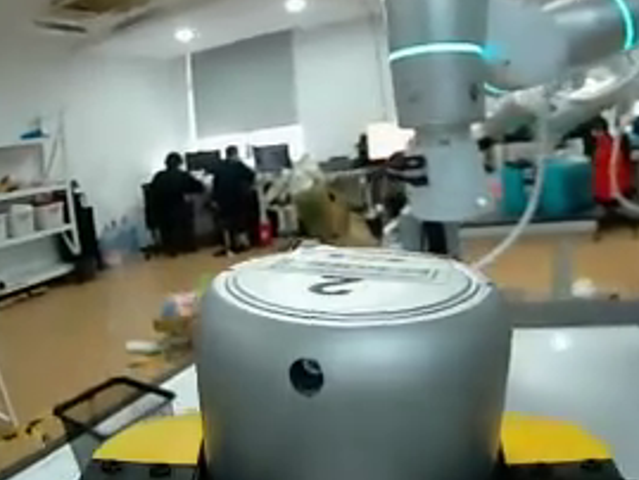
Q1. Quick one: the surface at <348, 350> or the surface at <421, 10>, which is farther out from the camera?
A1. surface at <421, 10>

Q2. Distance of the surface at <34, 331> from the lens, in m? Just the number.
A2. 3.20

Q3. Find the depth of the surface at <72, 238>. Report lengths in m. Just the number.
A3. 4.75

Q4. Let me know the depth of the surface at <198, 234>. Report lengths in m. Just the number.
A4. 5.56

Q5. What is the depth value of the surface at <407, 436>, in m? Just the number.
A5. 0.07

